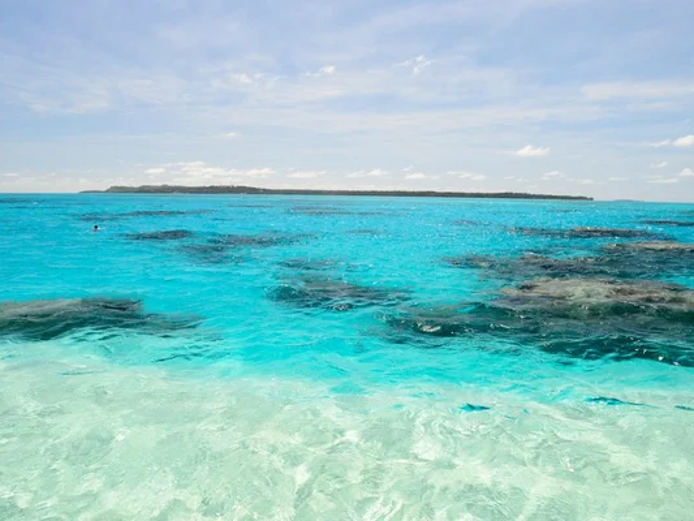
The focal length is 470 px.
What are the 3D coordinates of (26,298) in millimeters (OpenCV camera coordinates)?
(-11455, 1376, 16779)

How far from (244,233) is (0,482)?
38.8 m

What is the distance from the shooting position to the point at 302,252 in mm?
30395

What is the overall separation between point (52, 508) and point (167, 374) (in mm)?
4277

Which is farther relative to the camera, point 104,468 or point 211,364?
point 211,364

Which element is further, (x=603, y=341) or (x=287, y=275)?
(x=287, y=275)

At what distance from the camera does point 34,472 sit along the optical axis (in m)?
6.21

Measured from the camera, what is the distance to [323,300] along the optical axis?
54.4 feet

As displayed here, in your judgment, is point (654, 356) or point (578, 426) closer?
point (578, 426)

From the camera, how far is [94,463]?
647cm

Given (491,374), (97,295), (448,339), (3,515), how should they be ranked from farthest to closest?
(97,295) → (448,339) → (491,374) → (3,515)

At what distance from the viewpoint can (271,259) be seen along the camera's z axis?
2680 cm

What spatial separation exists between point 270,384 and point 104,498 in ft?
13.1

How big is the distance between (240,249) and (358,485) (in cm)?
2677

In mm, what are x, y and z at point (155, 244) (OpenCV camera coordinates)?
(-13806, -1168, 33929)

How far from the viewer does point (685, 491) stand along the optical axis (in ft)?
19.5

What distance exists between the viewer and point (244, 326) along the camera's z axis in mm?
13659

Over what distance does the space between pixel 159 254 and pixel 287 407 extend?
22603 millimetres

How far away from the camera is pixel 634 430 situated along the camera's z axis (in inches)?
295

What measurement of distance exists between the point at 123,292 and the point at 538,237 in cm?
3676

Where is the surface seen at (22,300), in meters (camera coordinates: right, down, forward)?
(-11.42, 1.40, 16.53)

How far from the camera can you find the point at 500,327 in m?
13.1

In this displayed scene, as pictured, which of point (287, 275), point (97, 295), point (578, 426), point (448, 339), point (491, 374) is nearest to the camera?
point (578, 426)
